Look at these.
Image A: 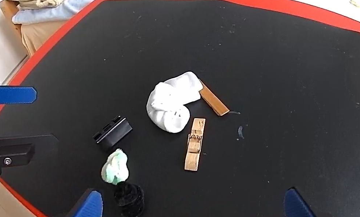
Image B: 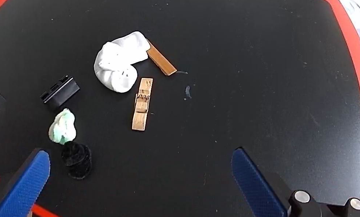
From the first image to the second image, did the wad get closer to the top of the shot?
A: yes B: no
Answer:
A
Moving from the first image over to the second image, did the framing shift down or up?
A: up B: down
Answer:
B
